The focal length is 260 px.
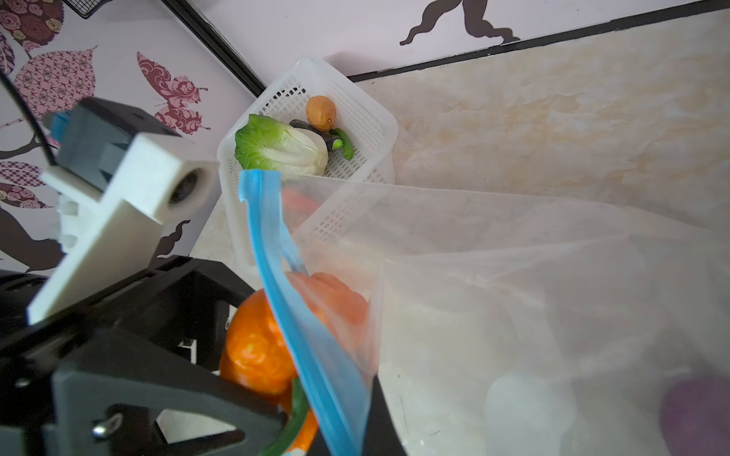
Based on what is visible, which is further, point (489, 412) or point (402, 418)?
point (402, 418)

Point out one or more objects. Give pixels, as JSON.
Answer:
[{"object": "zipper", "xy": [292, 315]}, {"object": "bag", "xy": [513, 296]}]

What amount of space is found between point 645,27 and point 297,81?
0.491m

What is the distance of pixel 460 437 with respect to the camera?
0.237 metres

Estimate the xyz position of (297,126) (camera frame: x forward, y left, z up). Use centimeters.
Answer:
(47.4, 10.4, 15.6)

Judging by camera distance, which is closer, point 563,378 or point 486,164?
point 563,378

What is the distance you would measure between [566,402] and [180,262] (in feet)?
1.033

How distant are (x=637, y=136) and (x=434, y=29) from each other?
1.082 feet

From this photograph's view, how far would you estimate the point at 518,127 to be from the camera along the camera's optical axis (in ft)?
1.079

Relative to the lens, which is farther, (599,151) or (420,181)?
(420,181)

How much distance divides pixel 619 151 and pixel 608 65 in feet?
0.382

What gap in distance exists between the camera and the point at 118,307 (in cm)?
11.1

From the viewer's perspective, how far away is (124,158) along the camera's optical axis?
0.314 feet

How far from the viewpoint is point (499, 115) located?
0.350 meters

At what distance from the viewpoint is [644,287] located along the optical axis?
0.708 ft

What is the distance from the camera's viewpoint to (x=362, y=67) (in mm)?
567

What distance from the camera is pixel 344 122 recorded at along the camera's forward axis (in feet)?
1.508

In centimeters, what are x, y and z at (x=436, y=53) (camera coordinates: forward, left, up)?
(47.6, -15.4, 28.4)
